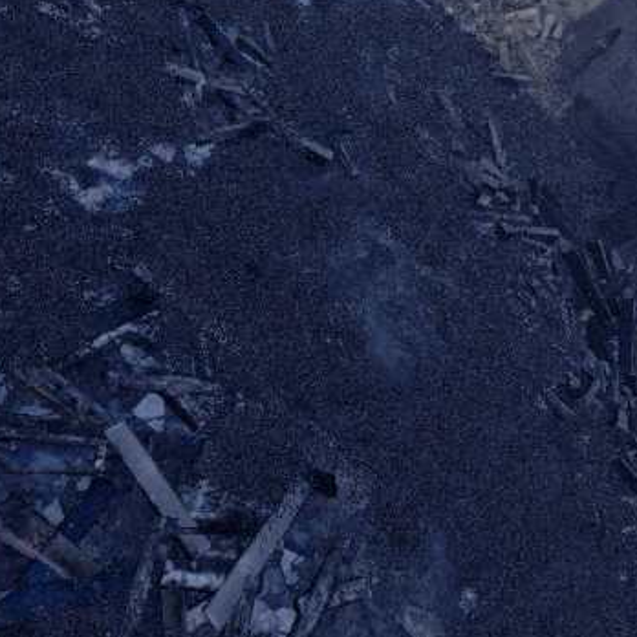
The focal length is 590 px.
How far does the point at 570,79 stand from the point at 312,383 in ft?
41.7

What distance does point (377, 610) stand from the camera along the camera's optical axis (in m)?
6.03

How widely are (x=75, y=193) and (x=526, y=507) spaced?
637 centimetres

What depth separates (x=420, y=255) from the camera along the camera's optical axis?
8.27 metres

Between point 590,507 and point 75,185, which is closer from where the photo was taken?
point 75,185

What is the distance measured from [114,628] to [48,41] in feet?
18.2

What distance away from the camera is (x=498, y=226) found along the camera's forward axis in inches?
380

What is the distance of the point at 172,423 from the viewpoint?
5631mm

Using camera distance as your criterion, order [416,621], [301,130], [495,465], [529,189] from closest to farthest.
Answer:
[416,621], [495,465], [301,130], [529,189]

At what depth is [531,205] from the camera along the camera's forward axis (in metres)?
10.1

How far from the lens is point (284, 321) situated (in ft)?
21.4

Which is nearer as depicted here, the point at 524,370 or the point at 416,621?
the point at 416,621

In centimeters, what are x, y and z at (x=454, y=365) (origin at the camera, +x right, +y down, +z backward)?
(183, 59, -773)

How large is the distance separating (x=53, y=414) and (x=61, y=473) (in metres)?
0.50

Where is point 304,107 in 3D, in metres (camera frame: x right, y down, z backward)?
(-0.17, -2.94, -7.90)

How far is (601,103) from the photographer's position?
1261 centimetres

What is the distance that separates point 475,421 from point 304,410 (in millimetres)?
2602

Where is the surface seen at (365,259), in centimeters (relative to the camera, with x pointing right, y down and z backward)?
(66, -84, -796)

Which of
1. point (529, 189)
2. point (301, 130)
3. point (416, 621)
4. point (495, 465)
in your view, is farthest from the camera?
point (529, 189)

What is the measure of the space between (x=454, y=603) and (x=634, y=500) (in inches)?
150

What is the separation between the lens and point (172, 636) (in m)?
4.64

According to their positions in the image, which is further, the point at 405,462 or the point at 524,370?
the point at 524,370

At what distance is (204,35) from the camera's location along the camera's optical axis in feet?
25.5
